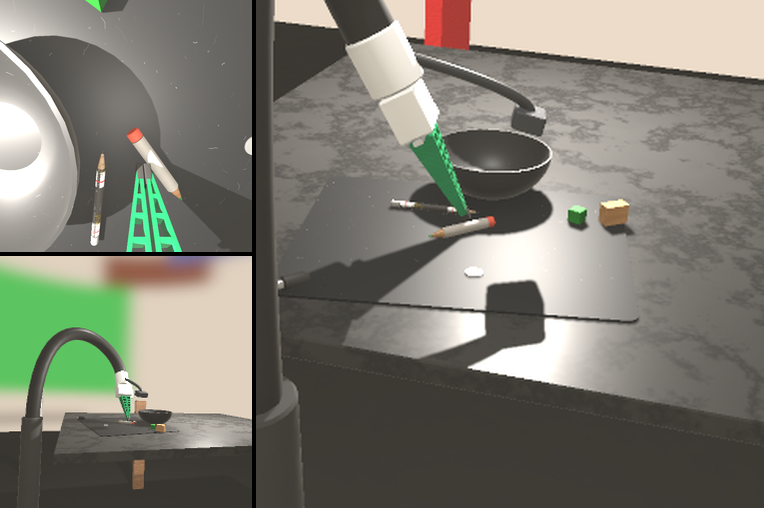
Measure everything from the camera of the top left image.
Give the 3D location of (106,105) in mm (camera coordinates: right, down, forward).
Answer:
(-19, -20, 129)

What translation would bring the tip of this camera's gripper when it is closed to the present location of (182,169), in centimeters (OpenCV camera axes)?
(4.5, 0.9, 1.8)

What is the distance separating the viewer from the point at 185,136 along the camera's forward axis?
140 mm

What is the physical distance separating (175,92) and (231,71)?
0.055m

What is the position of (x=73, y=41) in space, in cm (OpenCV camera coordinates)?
(-4.5, -7.3, 11.6)

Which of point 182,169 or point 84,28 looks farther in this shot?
point 182,169

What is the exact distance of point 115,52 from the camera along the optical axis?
11.9 centimetres

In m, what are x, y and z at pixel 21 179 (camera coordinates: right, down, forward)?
(-0.106, 0.054, 0.137)

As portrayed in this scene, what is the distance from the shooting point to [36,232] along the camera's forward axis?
0.348 feet

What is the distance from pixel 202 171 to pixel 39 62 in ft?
0.640

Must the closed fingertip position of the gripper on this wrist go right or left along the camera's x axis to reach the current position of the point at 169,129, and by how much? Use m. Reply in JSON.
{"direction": "right", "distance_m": 0.028}

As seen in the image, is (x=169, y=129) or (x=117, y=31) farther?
(x=169, y=129)

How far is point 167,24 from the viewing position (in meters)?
0.116

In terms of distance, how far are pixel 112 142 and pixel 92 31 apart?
10.1cm

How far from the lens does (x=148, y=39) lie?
11.8 centimetres

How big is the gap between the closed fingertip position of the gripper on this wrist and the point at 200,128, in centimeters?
7.1

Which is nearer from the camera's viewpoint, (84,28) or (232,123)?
(84,28)

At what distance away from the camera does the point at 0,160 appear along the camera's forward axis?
0.133 meters

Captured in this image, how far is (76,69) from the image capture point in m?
0.121

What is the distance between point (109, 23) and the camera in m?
0.114

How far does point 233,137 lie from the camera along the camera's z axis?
0.468 feet

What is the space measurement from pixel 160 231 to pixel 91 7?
0.802 feet

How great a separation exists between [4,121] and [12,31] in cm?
7.7

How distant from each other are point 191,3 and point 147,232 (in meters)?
0.176
